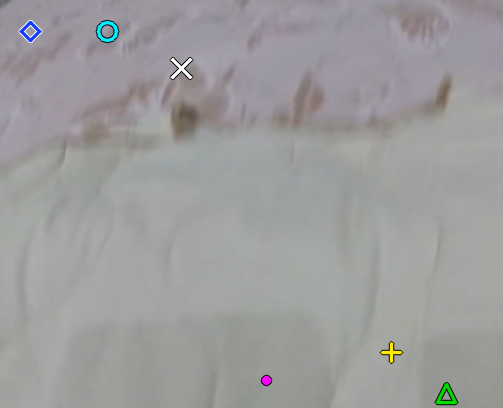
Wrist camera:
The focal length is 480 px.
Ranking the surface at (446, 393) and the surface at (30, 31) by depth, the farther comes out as the surface at (30, 31).
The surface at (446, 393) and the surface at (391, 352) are 2.7 cm apart.
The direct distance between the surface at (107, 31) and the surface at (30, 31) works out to 19.1 cm.
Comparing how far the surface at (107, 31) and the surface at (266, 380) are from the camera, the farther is the surface at (107, 31).
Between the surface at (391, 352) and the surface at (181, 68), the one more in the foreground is the surface at (391, 352).
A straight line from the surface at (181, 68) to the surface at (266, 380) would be 31.7 cm long.
